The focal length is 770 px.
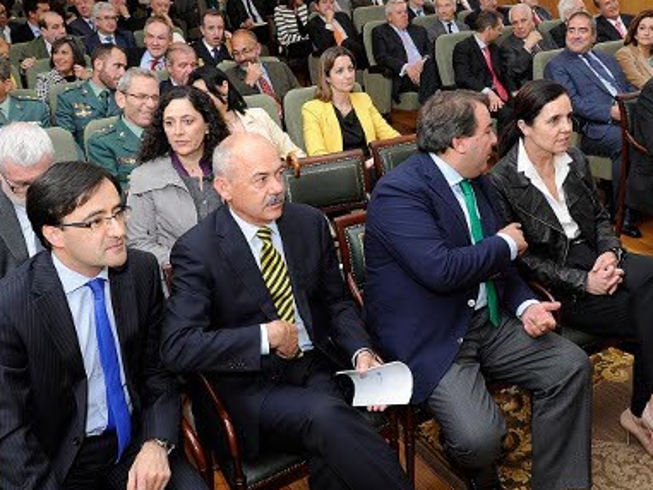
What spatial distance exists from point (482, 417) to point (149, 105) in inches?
90.7

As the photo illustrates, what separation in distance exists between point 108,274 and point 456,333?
1150 mm

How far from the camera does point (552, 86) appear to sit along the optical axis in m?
2.87

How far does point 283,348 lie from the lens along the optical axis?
2.29 meters

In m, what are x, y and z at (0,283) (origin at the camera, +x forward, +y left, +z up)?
(2.05, 0.85, -0.10)

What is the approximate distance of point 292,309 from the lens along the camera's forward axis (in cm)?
247

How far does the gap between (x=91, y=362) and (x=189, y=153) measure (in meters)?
1.28

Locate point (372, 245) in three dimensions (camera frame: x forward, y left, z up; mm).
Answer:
(2664, -162, -3)

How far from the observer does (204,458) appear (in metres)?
2.22

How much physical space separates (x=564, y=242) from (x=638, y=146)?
1758 millimetres

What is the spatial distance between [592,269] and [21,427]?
2.03 meters

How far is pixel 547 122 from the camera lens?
2.81 metres

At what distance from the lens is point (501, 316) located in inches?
109

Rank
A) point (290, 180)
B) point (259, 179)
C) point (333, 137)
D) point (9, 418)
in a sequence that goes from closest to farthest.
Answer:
point (9, 418), point (259, 179), point (290, 180), point (333, 137)

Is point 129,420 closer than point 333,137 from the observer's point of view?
Yes

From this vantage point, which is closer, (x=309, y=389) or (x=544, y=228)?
(x=309, y=389)

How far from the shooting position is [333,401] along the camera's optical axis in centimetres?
225

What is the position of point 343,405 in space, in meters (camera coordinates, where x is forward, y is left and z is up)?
(2.26, -0.05, -0.47)

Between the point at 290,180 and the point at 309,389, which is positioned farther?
the point at 290,180

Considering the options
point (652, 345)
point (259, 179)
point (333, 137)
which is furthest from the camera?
point (333, 137)

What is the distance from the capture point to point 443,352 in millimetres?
2546

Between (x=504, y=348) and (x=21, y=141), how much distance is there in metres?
1.78

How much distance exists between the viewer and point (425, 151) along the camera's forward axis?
2.70 meters
